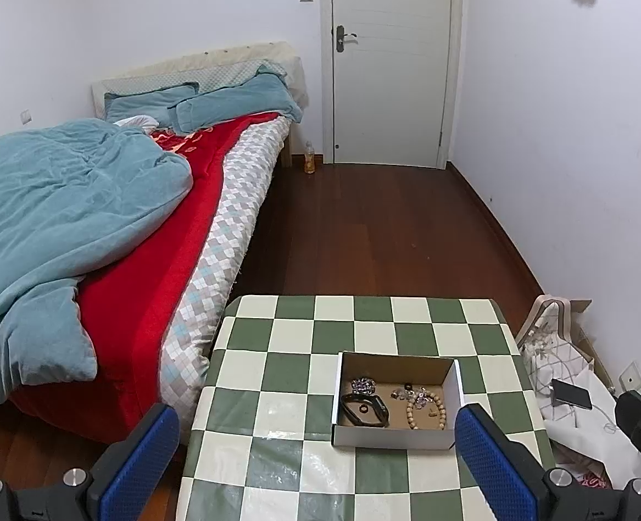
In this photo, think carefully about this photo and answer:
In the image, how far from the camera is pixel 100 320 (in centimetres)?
53.4

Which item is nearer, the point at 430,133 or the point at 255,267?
the point at 255,267

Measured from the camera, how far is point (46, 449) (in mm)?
710

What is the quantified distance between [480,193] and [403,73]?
0.956m

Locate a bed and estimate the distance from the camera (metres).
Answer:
[214,242], 0.803 metres

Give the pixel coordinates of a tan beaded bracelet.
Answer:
(428, 414)

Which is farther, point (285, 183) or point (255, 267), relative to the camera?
point (285, 183)

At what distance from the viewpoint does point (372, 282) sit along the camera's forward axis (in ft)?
4.525

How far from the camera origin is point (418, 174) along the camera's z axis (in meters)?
2.333

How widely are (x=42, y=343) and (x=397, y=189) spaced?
2.031m

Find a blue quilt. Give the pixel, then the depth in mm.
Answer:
(55, 242), 553 mm

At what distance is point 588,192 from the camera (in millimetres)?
903

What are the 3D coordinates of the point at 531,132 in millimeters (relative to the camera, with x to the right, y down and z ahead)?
(955, -621, 1244)

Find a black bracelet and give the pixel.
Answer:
[366, 410]

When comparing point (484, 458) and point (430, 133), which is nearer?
point (484, 458)

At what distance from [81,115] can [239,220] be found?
7.089 feet

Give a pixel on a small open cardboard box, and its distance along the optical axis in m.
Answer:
(393,437), 0.387 m

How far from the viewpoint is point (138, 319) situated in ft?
1.789

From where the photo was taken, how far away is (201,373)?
538 mm

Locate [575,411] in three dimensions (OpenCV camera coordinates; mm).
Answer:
(694, 373, 642)

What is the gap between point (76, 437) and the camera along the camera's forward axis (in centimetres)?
77.0

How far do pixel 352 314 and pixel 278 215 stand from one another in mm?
1275

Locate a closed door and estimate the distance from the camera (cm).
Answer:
(390, 44), 187.8 cm
